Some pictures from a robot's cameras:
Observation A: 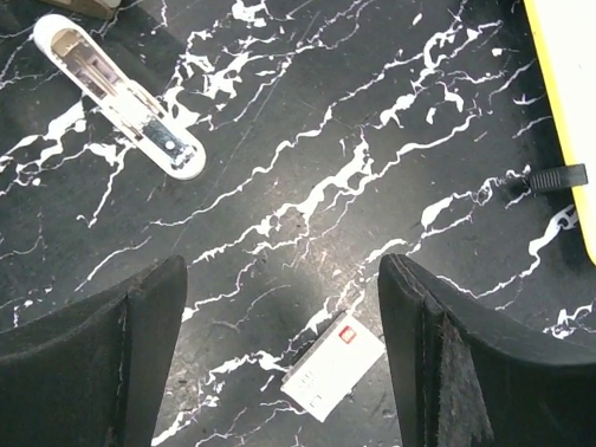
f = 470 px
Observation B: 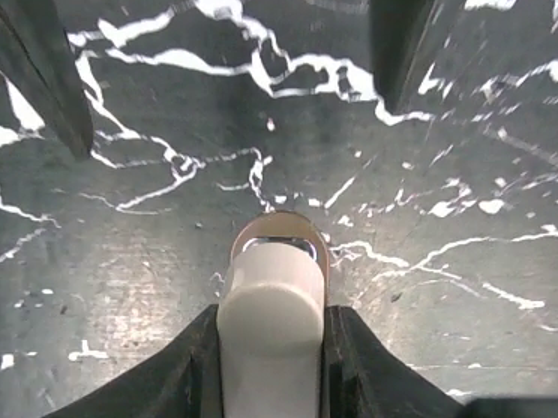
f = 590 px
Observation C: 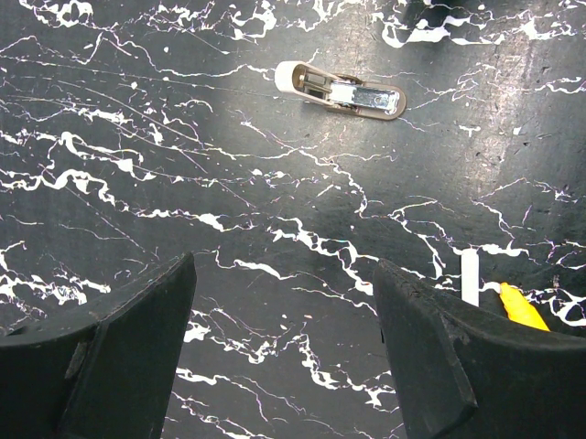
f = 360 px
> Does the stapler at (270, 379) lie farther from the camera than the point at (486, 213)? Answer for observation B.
No.
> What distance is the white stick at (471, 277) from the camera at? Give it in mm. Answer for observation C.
303 mm.
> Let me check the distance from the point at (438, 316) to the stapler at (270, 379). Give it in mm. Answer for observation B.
142 mm.
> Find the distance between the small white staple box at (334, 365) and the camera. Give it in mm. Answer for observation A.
265 mm.
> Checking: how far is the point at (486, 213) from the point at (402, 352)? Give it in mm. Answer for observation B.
71 mm.
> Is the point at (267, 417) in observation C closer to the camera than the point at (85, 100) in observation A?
No.
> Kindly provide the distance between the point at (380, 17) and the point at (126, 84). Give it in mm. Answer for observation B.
143 mm.
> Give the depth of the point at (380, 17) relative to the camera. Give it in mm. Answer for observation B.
152 mm.
